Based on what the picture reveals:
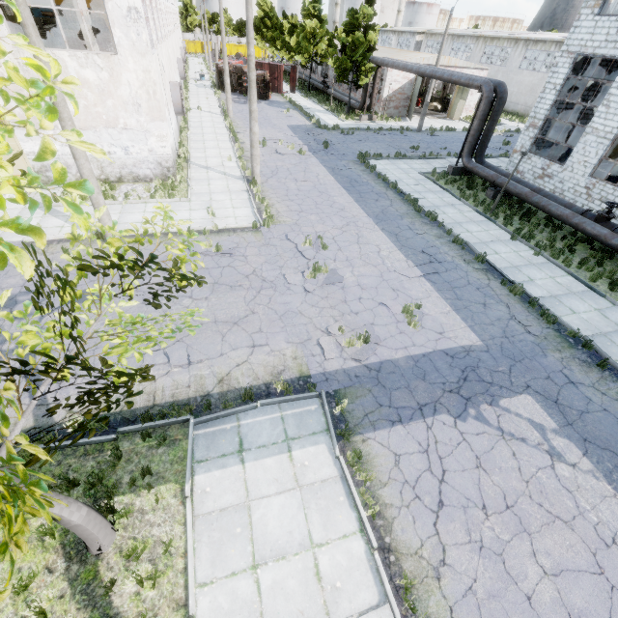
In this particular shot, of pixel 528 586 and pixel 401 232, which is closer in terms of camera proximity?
pixel 528 586

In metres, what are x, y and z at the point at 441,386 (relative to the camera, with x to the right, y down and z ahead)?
(3.55, 2.08, 8.26)

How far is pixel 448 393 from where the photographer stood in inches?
320

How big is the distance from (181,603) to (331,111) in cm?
4088

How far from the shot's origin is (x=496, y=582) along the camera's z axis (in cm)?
532

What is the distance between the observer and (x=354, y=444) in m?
6.93

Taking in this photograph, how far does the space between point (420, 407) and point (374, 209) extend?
11.7 meters

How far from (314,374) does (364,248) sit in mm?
7019

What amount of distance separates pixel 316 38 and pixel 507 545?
50.4m

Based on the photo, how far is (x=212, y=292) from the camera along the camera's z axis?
10445 mm

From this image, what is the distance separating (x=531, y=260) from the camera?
13.6m

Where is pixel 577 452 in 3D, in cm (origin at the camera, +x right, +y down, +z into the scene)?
(625, 333, 718)

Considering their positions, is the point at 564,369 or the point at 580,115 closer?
the point at 564,369

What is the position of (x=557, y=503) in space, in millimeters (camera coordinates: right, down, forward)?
(5092, 3985, 6328)

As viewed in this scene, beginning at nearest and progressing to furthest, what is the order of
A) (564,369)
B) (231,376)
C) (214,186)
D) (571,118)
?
(231,376) < (564,369) < (214,186) < (571,118)

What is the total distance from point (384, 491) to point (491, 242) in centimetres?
1285

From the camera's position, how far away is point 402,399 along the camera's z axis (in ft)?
25.9

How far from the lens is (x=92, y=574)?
502cm

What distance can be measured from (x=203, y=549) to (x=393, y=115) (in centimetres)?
4186

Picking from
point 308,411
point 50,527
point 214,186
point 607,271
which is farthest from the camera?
point 214,186

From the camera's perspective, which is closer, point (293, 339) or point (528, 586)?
point (528, 586)

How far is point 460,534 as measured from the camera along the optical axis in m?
5.80

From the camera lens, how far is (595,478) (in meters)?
6.76
